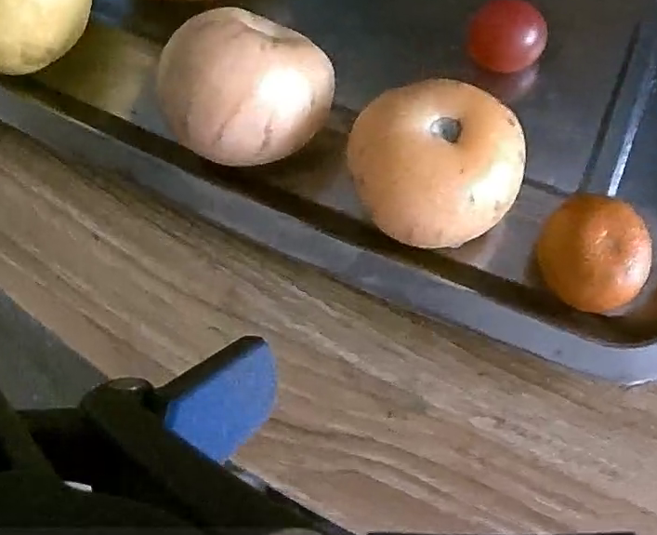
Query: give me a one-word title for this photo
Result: produce
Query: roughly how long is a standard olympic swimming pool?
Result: 50 metres
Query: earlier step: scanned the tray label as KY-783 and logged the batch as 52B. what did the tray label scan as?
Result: KY-783
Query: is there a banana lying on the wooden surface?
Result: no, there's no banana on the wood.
Query: Which would the camera see as farther away: the pale striped fruit @ (242, 87) or point (109, 375)?
Result: point (109, 375)
Query: How far does the small tangerine @ (594, 254) lie from the point of view of this shot (cm)?
Result: about 17.8cm
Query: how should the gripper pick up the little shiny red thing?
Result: close on it slowly and gently so it doesn't get squashed or roll away.
Query: Find the distance between the cherry tomato @ (505, 33) and the camera. In cm, please.
Result: about 20.3cm
